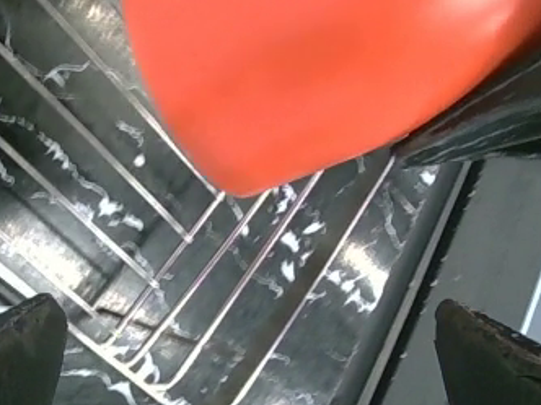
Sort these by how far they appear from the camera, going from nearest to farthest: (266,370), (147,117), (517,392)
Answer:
(517,392)
(147,117)
(266,370)

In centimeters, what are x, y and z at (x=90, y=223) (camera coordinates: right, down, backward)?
(-9.0, 1.1, -31.7)

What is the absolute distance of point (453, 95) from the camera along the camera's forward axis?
0.161 metres

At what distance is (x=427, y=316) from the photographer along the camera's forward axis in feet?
1.545

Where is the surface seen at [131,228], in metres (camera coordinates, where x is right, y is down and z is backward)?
(-0.073, 0.014, -0.331)

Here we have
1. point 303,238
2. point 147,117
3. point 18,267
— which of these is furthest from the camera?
point 303,238

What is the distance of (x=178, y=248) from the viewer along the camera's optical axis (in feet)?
1.138

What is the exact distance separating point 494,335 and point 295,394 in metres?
0.288

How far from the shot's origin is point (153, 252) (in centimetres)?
33.8

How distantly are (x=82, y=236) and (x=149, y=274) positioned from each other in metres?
0.042

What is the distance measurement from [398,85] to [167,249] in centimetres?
21.4

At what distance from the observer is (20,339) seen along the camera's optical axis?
0.119 metres

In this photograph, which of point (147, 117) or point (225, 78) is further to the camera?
point (147, 117)

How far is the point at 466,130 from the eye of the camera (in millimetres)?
166

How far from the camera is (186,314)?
0.347 m

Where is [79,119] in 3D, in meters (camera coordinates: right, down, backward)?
(-0.096, -0.041, -0.317)

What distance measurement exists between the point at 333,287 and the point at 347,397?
0.076m

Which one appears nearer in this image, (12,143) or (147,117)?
(12,143)

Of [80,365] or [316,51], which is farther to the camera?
[80,365]

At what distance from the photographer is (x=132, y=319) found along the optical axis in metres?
0.327

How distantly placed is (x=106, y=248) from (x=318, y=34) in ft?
0.676

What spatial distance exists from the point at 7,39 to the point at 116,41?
2.20 inches

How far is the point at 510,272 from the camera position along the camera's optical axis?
53.8 cm
